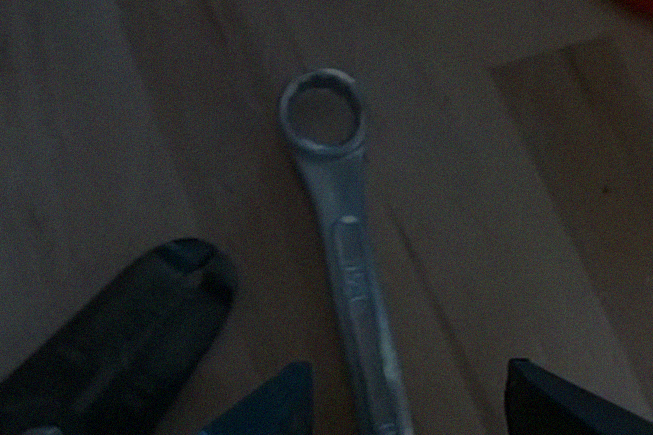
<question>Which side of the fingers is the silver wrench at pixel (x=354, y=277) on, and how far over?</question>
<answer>Left: 0.013 meters</answer>
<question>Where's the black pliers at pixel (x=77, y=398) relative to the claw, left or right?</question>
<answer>Left</answer>
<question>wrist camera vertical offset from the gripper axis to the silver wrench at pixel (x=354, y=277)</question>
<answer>Up: 0.017 meters</answer>
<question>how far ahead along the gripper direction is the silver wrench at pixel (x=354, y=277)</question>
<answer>About 0.018 meters</answer>
